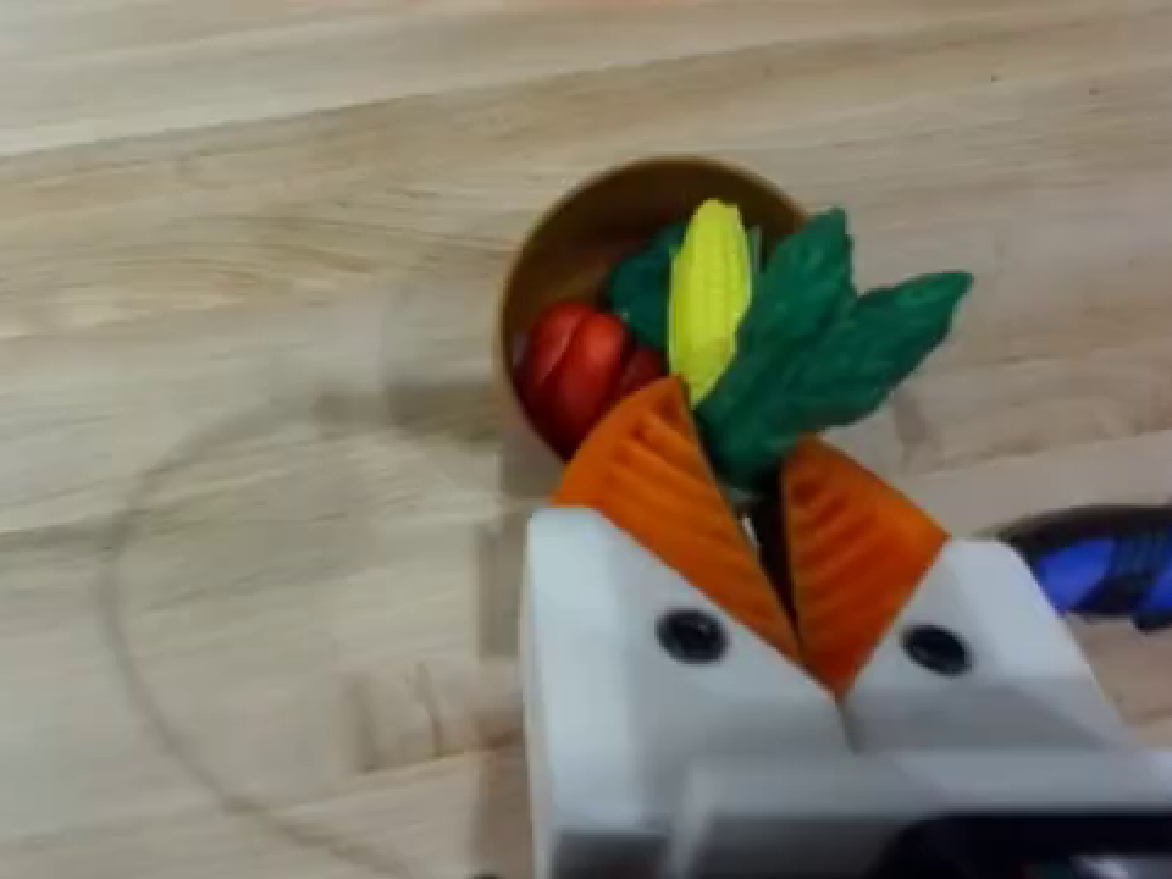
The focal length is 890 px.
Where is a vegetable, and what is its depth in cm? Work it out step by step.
Pixel: (587, 365)
Edge pixels: (529, 408), (622, 326)
Size in pixels = √((622 - 529)² + (408 - 326)²) = 124 px
Real size ≈ 5.8 cm
Depth = focal length × real size / size in pixels = 890 × 5.8 / 124 = 41.6 cm
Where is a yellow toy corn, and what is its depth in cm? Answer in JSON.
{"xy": [711, 267], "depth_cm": 38.6}
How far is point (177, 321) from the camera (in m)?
0.462
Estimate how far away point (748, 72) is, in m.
0.516
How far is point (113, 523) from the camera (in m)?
0.432
